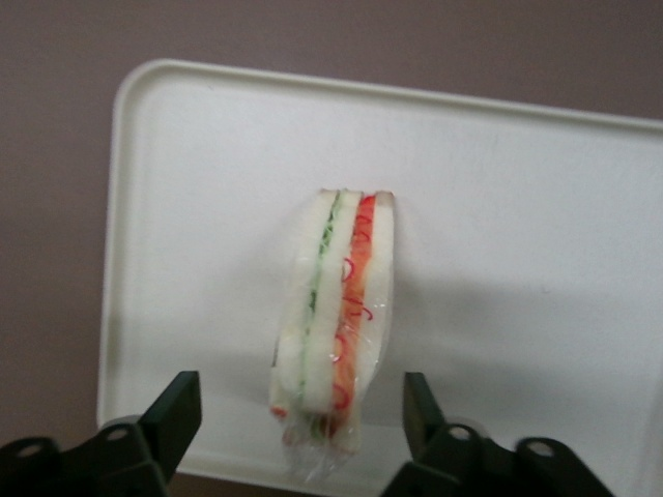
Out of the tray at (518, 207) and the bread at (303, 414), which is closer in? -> bread
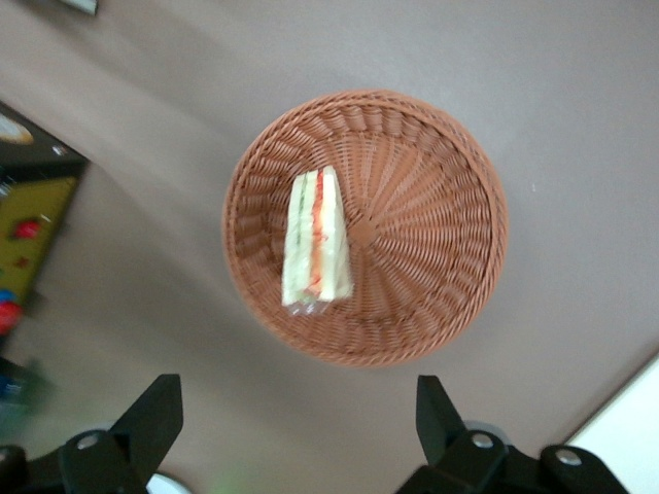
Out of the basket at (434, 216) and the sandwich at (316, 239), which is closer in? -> sandwich
